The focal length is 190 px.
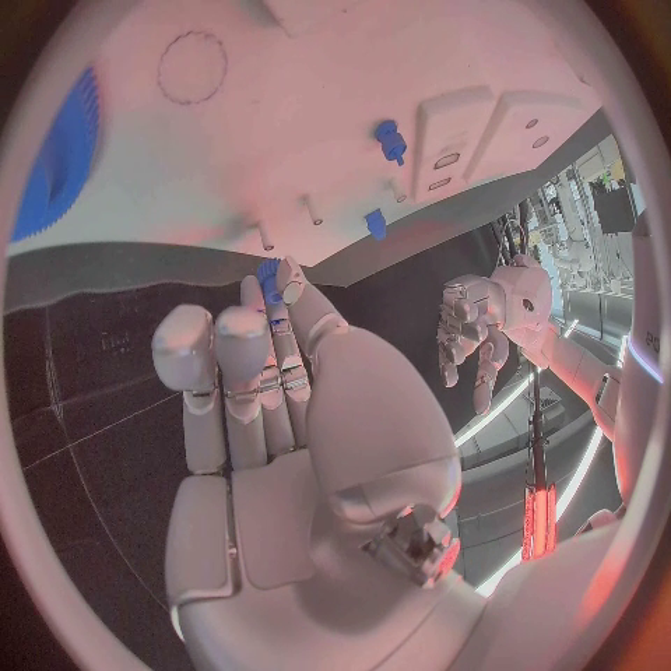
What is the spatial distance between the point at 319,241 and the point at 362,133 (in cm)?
14.1

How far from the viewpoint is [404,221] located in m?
0.26

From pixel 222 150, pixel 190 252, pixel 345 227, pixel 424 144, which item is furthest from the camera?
pixel 345 227

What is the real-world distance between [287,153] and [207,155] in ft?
0.14

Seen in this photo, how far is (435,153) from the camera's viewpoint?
10.3 cm

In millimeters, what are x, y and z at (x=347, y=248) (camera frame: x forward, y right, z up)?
(296, 29, 114)

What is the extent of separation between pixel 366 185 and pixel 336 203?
0.100ft

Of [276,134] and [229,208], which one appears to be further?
[229,208]

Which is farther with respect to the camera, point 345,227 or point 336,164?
point 345,227

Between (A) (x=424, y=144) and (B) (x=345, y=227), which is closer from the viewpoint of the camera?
(A) (x=424, y=144)

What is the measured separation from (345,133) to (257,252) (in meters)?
0.13

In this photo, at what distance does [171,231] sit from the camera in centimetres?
9.0

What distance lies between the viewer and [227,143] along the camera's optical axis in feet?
0.20

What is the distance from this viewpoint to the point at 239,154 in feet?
0.23

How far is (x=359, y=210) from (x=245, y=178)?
0.422 feet

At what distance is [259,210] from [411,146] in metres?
0.12

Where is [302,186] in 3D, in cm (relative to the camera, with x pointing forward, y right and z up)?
(11.5, -1.9, 8.3)

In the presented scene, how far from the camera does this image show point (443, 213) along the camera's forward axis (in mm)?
268

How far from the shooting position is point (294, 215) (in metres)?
0.15

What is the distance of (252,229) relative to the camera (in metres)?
0.14

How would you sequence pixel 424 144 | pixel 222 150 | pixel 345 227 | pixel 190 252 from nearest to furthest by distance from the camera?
pixel 222 150, pixel 424 144, pixel 190 252, pixel 345 227

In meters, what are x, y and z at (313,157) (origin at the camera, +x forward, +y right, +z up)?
(0.093, -0.009, 0.085)

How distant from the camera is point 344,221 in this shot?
0.643 feet
